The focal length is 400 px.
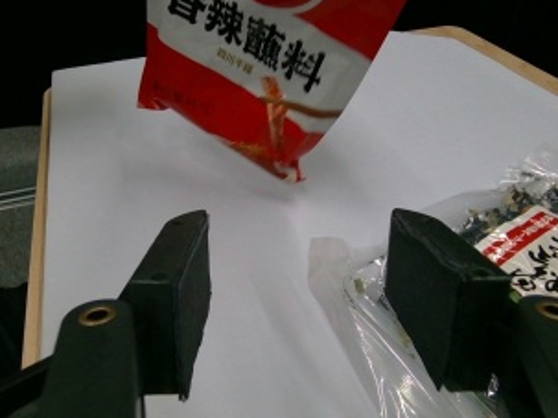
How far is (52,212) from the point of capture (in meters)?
0.292

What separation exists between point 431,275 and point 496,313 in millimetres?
13

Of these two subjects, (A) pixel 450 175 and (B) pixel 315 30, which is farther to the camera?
(A) pixel 450 175

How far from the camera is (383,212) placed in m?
0.298

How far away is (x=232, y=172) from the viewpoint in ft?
1.075

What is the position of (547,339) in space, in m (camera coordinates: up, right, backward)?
(-0.019, 0.039, -0.060)

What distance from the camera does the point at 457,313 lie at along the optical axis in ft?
0.234

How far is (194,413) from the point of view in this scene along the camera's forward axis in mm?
194

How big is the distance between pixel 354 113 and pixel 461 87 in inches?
5.42

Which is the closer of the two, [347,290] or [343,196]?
[347,290]

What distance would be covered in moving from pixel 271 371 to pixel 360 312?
0.197 feet

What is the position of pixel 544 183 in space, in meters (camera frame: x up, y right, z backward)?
(0.020, 0.200, -0.308)

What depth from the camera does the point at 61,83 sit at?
427 mm

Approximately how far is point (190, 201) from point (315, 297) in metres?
0.122

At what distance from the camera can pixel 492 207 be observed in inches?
11.15

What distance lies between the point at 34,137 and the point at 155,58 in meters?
1.487

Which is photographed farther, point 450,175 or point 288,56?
point 450,175

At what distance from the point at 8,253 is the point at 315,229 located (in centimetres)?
113.2

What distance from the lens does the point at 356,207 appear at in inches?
11.88

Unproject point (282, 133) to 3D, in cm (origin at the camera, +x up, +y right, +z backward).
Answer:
(5.2, 0.2, -27.5)

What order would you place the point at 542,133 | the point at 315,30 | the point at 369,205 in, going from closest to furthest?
the point at 315,30
the point at 369,205
the point at 542,133

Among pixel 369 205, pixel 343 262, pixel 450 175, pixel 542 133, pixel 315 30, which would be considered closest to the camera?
pixel 315 30

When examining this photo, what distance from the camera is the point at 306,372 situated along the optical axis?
0.691ft
